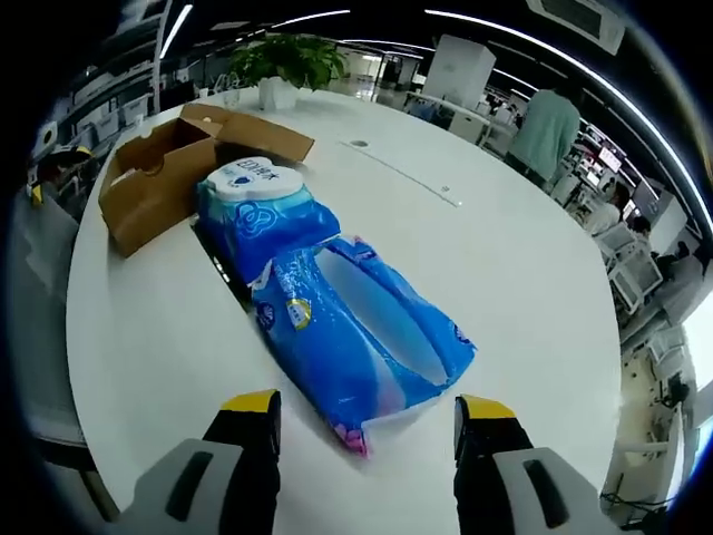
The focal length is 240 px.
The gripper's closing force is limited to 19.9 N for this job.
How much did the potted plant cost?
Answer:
Can't tell from the photo.
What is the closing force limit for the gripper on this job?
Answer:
The closing force limit is 19.9 N.
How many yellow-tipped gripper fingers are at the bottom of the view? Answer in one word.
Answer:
Two
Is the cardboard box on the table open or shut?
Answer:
The cardboard box is open.
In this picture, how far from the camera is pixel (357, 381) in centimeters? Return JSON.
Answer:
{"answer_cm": 11.3}
